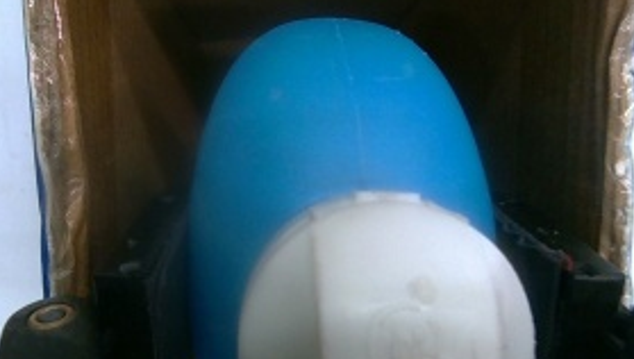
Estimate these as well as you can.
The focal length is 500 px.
does the open cardboard box near <67, 144> sit further than 20 centimetres away from the lens
No
Estimate depth: point <237, 139>. (in cm) Tell me briefly.
About 7.8 centimetres from the camera.
Please identify which of point <546, 303> and the white cap near <385, 326> is nearest the camera. Answer in a sentence.
That's the white cap near <385, 326>.
